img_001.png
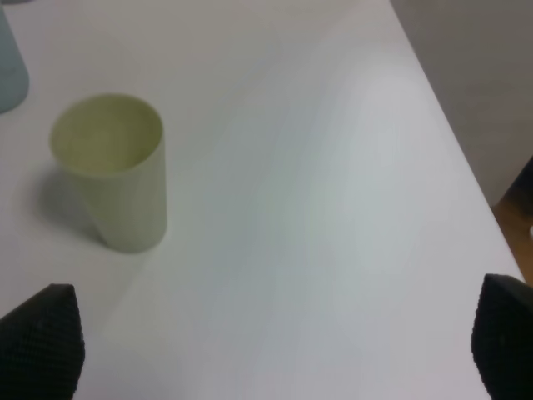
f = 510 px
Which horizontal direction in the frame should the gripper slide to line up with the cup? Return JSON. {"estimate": "left"}
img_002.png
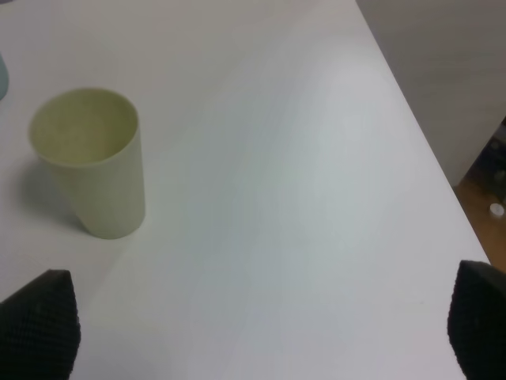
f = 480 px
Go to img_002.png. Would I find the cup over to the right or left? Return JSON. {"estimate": "left"}
